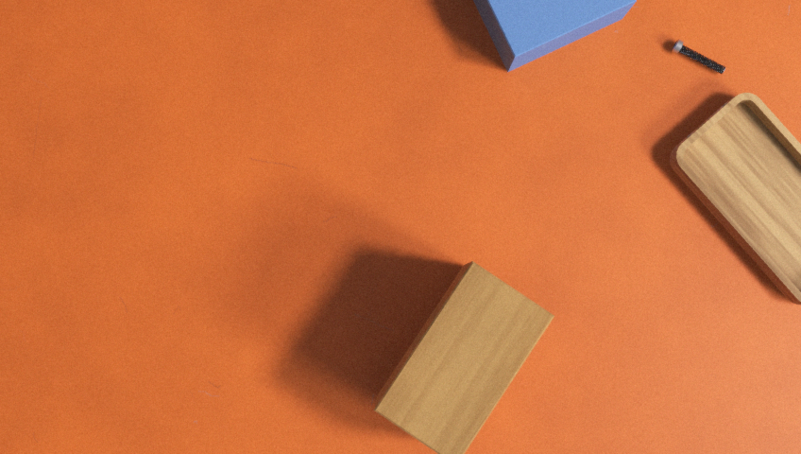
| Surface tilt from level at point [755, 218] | 0 degrees |
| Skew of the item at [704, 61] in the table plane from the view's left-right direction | 28 degrees |
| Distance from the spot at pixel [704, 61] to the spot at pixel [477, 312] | 0.159 m |
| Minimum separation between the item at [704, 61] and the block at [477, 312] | 0.129 m |
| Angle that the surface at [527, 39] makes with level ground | 0 degrees |
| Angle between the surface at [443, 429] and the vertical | 90 degrees |
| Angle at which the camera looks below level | 86 degrees |
